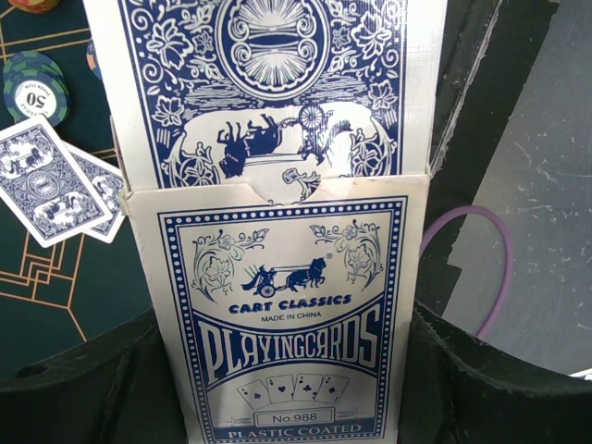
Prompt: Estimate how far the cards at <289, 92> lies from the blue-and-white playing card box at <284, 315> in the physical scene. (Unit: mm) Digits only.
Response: 52

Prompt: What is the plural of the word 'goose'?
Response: Geese

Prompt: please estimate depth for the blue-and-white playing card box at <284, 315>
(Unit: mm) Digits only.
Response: 97

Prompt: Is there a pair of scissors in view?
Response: No, no scissors in view.

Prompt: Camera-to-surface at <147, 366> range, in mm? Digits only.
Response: 90

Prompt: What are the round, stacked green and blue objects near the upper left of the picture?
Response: Poker chips

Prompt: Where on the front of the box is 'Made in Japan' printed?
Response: Nowhere; it says 'Made in China'.

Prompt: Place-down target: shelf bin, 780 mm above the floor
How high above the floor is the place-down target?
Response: 780 mm

